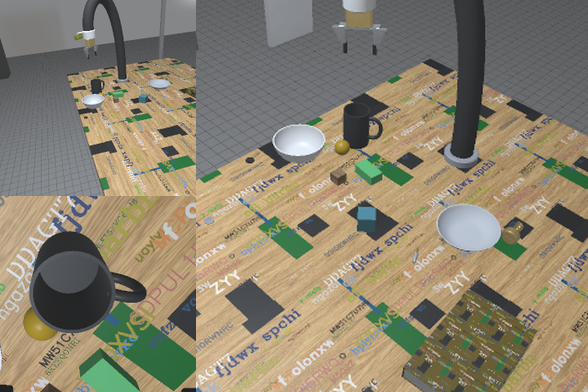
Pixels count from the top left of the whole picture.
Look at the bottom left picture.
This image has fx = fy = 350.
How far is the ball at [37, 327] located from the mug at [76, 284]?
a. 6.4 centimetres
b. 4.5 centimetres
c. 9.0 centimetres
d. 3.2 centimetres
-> a
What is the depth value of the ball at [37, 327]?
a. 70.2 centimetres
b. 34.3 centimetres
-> b
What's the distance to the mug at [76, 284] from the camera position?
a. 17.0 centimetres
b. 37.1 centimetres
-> b
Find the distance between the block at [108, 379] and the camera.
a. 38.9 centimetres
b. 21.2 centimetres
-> a
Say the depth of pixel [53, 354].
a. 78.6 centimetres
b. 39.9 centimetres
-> b
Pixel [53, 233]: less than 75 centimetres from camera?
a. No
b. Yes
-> b
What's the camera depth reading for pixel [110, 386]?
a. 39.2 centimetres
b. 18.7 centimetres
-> a
